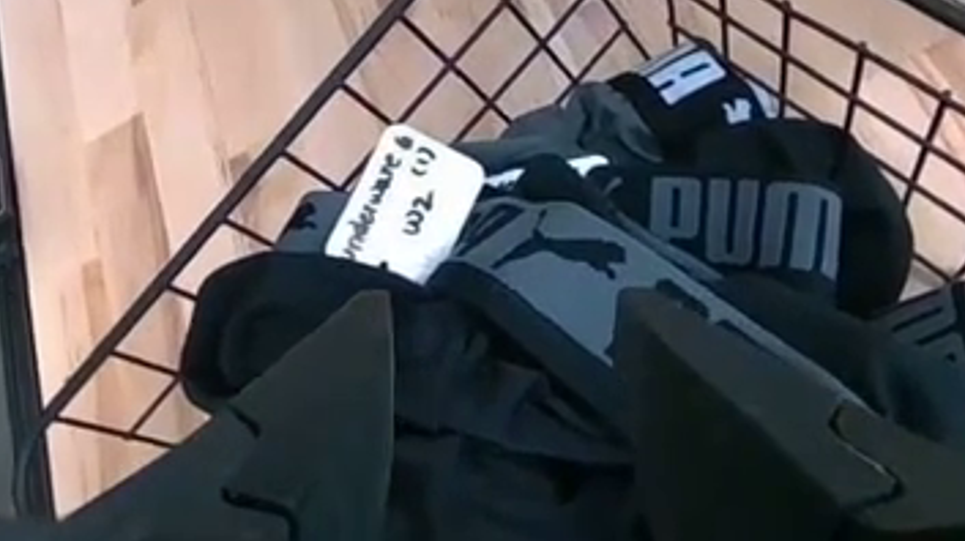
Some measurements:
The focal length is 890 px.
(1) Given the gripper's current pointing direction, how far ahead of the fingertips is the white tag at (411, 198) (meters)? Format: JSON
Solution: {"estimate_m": 0.16}
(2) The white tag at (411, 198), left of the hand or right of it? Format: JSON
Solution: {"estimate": "left"}
